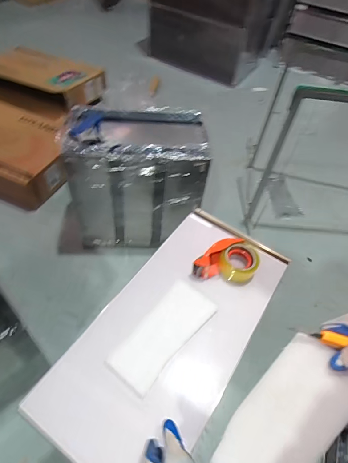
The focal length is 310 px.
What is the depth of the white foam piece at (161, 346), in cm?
78.4
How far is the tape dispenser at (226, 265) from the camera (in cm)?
89.3
